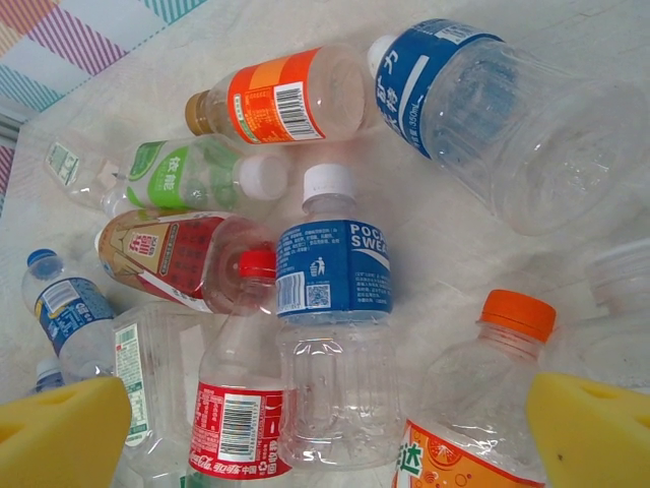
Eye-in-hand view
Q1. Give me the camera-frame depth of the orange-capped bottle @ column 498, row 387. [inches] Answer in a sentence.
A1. From the viewpoint of this photo, the orange-capped bottle @ column 498, row 387 is 6.5 in away.

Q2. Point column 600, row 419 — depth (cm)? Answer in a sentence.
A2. The z-distance from the camera to point column 600, row 419 is 7.0 cm.

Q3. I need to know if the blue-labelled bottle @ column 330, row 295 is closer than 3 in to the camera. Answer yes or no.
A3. No

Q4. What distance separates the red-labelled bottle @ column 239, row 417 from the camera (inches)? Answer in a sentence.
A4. The red-labelled bottle @ column 239, row 417 sits 8.4 in from the camera.

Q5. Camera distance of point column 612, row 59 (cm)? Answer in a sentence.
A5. The camera sees point column 612, row 59 at a depth of 20.3 cm.

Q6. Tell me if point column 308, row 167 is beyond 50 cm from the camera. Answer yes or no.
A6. No

